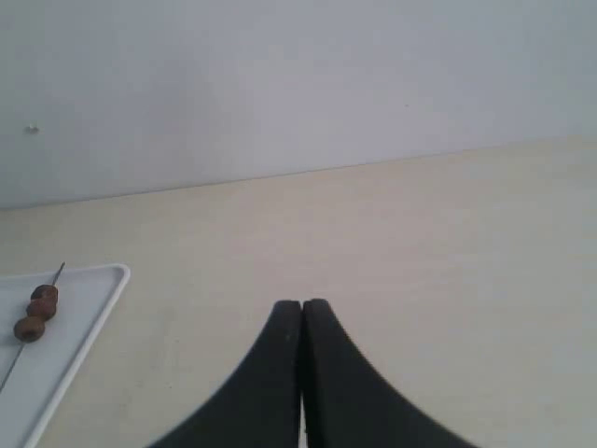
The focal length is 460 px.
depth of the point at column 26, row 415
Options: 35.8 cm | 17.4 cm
35.8 cm

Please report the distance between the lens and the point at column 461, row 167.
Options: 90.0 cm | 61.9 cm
61.9 cm

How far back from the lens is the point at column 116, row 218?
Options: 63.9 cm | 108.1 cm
63.9 cm

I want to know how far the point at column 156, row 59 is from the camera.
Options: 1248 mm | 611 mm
611 mm

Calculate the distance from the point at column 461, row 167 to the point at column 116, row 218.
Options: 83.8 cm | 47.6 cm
47.6 cm

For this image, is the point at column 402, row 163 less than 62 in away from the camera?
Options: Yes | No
Yes

